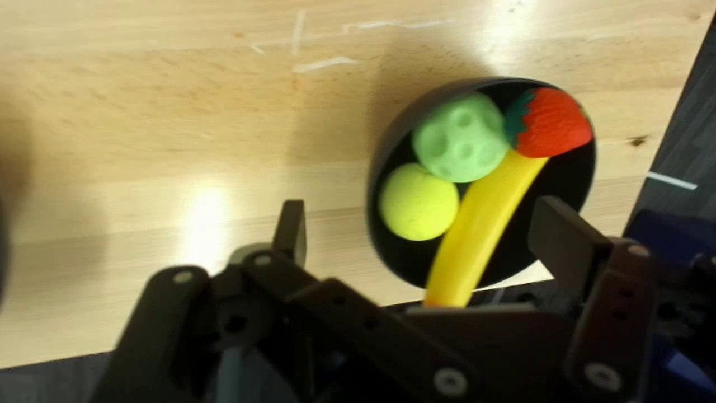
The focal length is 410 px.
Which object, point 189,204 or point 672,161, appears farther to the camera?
point 672,161

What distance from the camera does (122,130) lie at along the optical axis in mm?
280

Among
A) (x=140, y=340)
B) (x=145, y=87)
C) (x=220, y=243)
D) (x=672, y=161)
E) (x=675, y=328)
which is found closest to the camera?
(x=140, y=340)

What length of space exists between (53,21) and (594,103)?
0.384m

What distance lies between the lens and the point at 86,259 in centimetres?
31.8

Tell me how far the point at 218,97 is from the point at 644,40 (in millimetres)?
320

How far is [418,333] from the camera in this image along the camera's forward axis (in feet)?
0.254

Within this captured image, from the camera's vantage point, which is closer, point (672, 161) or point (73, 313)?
point (73, 313)

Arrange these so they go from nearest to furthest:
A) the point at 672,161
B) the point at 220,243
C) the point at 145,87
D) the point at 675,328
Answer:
the point at 675,328, the point at 145,87, the point at 220,243, the point at 672,161

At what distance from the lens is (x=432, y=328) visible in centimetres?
8.8

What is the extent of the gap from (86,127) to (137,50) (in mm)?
65

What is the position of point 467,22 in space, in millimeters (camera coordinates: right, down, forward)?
(76, -125, 284)

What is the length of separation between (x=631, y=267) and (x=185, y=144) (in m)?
0.274

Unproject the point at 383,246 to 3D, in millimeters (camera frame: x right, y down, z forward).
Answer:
(19, 32, 306)

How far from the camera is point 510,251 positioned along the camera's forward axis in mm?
344

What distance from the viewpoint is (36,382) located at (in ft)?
3.924

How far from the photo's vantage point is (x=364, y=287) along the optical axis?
376 millimetres

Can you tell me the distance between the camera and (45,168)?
0.283m

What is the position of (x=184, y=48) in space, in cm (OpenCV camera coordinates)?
(-11.1, -9.8, 26.2)

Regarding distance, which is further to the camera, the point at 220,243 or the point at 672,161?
the point at 672,161

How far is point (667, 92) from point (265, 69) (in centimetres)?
32.5

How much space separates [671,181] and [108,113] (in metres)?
1.672

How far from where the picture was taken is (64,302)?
33.1cm
